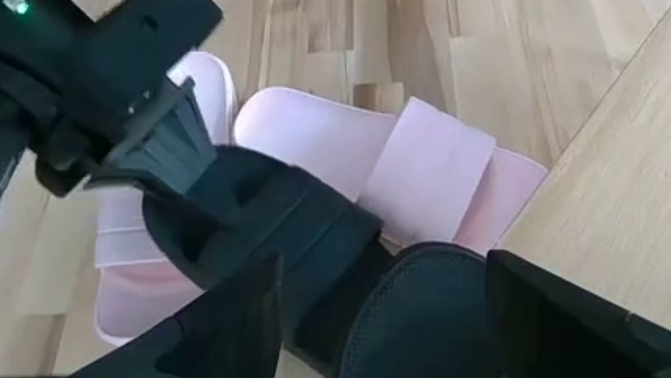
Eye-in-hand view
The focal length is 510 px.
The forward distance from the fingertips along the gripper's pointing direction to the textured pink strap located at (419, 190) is 225 millimeters.
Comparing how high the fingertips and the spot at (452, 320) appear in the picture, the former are higher.
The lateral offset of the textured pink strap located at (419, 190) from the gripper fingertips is 39 millimeters right.
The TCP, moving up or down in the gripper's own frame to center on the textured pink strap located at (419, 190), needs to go 69 millimeters down.
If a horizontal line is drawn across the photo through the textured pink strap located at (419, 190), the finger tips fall below it.
